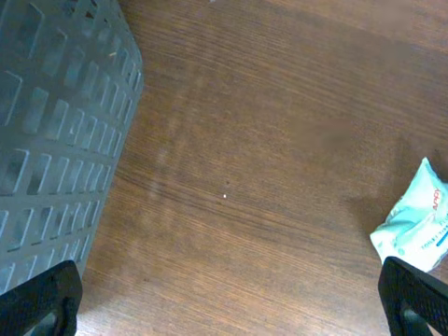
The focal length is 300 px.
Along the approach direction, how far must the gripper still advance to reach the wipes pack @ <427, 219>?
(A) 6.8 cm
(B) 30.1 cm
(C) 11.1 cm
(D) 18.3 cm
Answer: D
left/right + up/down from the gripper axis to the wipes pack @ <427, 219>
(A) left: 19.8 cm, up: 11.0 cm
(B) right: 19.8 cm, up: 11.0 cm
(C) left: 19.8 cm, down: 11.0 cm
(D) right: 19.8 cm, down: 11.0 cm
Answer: D
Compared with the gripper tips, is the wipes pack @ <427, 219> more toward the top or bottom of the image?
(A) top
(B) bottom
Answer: A
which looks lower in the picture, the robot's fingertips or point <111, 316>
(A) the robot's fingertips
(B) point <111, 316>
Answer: B
